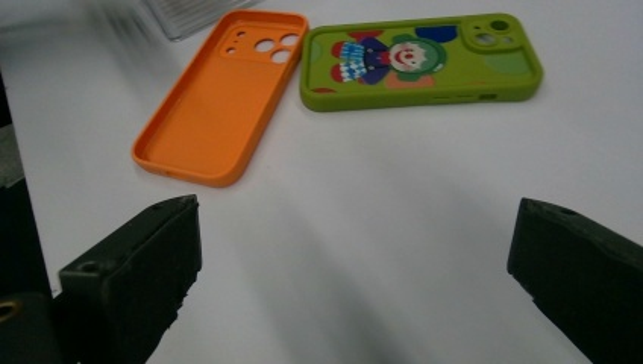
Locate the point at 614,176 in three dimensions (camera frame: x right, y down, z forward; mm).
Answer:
(154, -3, 171)

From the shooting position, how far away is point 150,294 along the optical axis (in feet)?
0.215

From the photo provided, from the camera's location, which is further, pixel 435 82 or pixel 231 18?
pixel 231 18

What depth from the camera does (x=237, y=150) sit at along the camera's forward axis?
209 mm

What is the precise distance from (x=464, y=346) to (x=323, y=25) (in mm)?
247

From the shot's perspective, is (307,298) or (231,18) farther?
(231,18)

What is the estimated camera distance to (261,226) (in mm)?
183

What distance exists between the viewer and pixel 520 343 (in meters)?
0.138

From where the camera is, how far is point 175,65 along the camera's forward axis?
0.269m

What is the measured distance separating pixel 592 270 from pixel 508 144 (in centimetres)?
13.9

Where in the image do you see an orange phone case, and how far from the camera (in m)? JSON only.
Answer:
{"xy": [220, 97], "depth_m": 0.237}

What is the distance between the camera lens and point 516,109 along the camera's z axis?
20.2 centimetres

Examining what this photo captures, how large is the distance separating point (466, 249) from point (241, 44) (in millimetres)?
225

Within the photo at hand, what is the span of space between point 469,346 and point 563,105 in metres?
0.156

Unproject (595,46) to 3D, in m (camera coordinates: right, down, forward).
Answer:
(0.186, -0.092, 0.222)

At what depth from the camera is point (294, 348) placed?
0.487 ft

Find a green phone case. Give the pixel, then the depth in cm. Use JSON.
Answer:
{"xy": [420, 61], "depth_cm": 21.9}

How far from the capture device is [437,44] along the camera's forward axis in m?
0.226

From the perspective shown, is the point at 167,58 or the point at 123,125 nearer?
the point at 123,125
